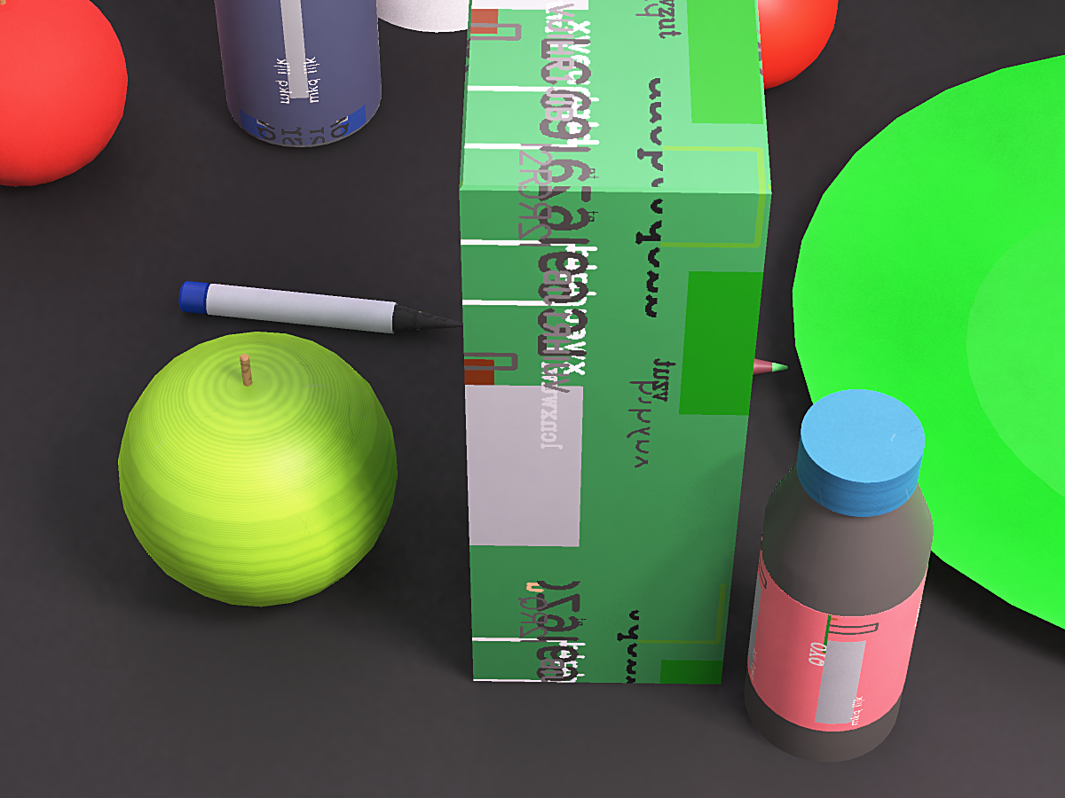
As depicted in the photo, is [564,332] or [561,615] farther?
[561,615]

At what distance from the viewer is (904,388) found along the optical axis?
73.0 cm

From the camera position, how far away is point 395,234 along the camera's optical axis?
79.0cm

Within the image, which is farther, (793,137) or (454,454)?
(793,137)

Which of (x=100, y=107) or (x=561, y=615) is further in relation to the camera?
(x=100, y=107)

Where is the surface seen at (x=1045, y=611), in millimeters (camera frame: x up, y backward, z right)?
(-58, -664, 141)

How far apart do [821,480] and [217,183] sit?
0.979 feet

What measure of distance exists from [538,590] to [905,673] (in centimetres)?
10.1

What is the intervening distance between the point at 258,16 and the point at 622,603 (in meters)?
0.245

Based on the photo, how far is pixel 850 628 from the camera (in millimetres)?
609

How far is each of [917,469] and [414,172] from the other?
27.8 cm

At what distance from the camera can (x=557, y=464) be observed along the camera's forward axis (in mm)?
601

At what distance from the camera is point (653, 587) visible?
0.638 m

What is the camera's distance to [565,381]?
578 millimetres

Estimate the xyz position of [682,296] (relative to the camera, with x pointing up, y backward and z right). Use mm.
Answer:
(24, -556, 34)

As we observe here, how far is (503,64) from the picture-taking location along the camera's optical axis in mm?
559

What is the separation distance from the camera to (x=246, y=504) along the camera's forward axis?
639 mm
